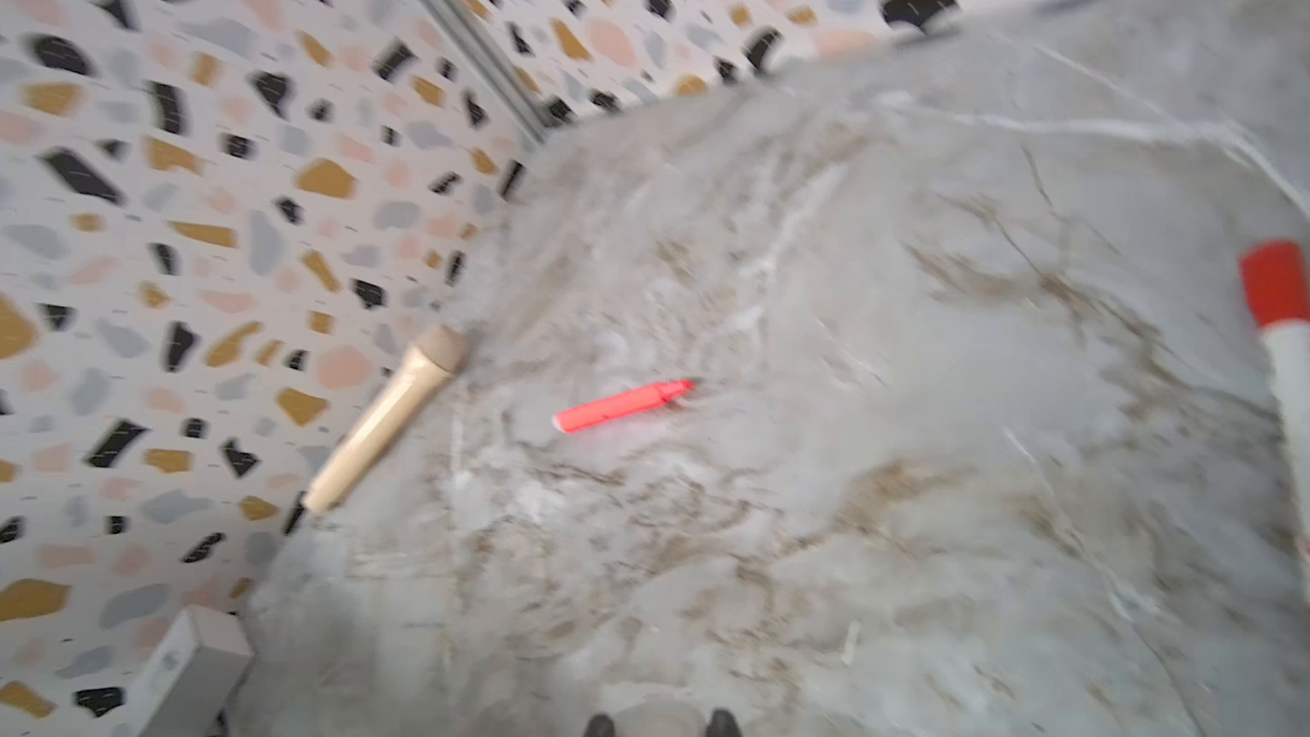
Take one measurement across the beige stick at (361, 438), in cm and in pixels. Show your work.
Physical size ≈ 23.9 cm
Opposite edges: (303, 504), (456, 333)
Apparent size = √((456 - 303)² + (504 - 333)²) = 229 px
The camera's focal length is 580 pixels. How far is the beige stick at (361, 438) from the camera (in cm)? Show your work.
Depth = focal length × physical size / apparent size = 580 × 23.9 / 229 = 60.5 cm
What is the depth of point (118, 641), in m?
0.616
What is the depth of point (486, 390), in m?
0.552
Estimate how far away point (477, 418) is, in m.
0.537
